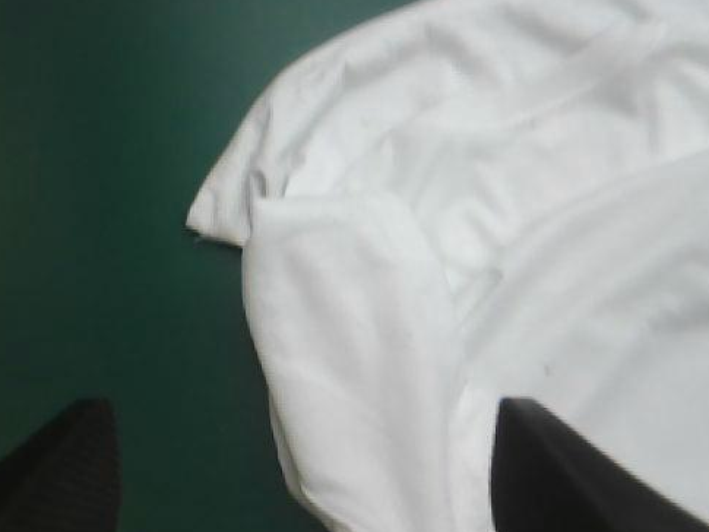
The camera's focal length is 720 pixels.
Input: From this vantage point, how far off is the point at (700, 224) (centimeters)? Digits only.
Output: 40.4
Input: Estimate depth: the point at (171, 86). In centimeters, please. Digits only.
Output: 41.0
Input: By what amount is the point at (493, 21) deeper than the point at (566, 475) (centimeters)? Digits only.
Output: 32.5
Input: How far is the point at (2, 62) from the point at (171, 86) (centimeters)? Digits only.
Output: 9.9
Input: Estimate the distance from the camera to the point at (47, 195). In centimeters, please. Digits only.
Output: 39.1
